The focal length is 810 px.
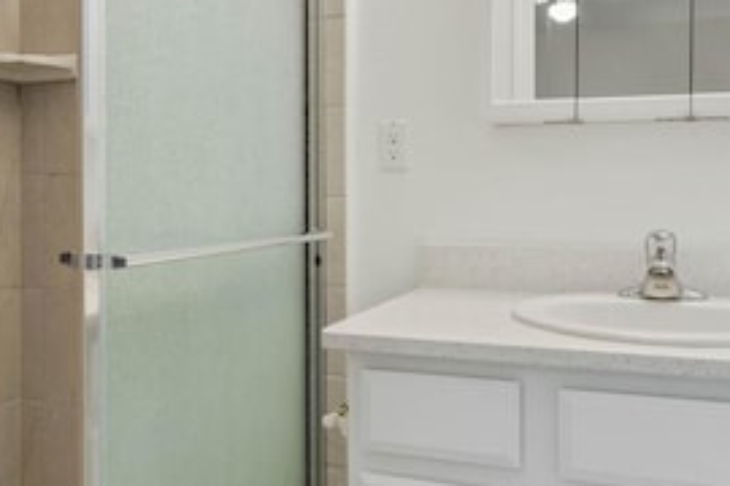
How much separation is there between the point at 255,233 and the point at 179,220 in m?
0.27

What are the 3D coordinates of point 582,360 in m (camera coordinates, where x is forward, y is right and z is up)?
(1.18, 0.31, -0.16)

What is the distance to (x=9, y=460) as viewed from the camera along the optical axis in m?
2.17

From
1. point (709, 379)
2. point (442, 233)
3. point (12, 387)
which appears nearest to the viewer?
point (709, 379)

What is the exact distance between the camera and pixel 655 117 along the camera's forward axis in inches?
63.4

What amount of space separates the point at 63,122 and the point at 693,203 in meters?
1.55

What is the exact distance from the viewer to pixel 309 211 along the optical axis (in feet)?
5.89

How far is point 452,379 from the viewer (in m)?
1.27

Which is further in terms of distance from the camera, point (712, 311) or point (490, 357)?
point (712, 311)

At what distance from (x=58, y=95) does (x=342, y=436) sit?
115cm

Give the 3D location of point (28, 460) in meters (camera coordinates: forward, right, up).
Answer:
(2.20, -0.91, -0.58)

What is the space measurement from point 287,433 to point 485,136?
76 centimetres

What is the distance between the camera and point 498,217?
175cm

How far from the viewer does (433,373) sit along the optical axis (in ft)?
4.21

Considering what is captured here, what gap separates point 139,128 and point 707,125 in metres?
1.10

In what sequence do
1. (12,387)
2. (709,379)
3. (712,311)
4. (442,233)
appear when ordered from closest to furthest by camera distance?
(709,379) < (712,311) < (442,233) < (12,387)

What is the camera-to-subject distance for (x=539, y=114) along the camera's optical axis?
5.48 ft

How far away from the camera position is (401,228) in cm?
182

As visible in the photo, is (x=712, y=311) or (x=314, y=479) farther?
(x=314, y=479)

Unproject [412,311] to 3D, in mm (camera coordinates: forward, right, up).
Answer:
(1489, 83, -120)

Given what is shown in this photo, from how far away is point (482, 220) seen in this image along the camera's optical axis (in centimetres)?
177

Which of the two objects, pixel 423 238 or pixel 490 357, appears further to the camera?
pixel 423 238

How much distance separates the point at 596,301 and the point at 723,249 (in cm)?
28
